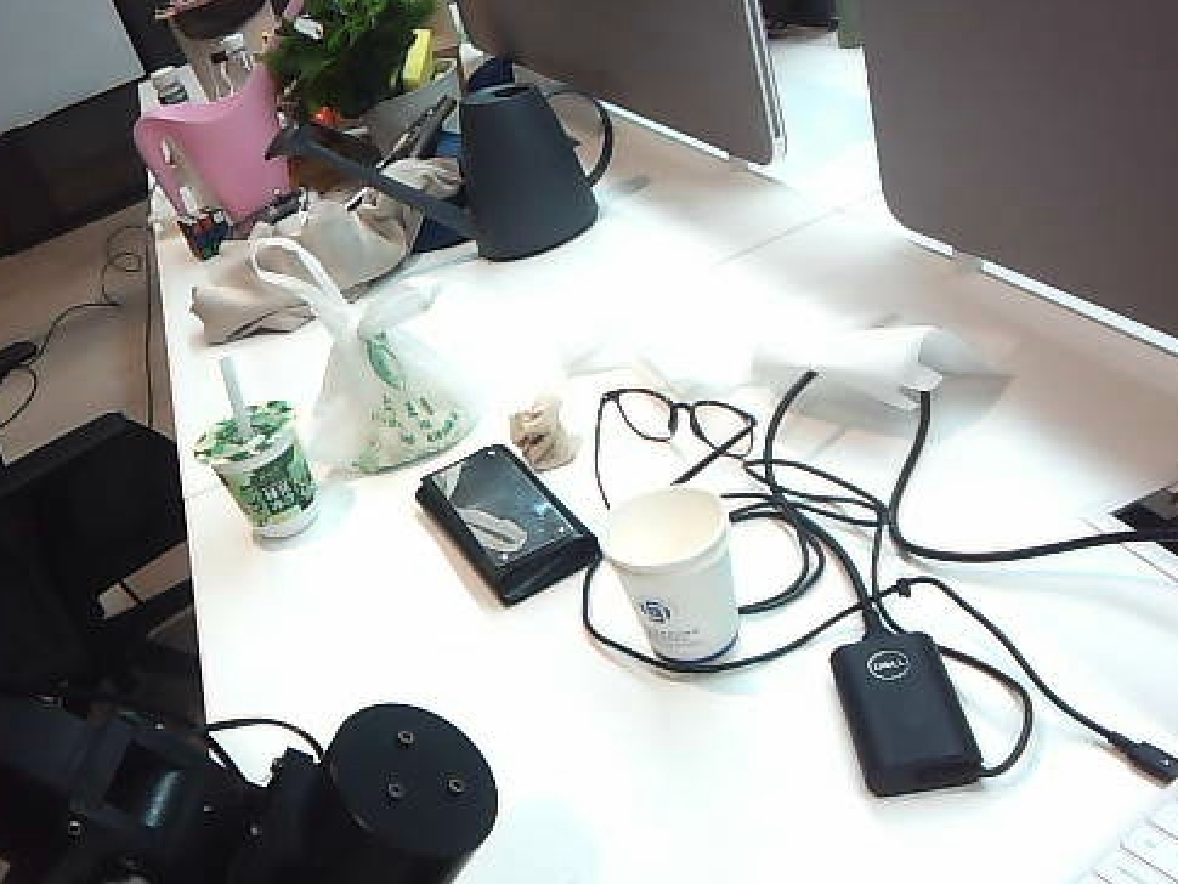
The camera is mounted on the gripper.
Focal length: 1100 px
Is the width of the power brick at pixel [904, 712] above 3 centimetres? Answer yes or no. Yes
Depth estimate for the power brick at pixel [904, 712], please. I'd say 557 millimetres.
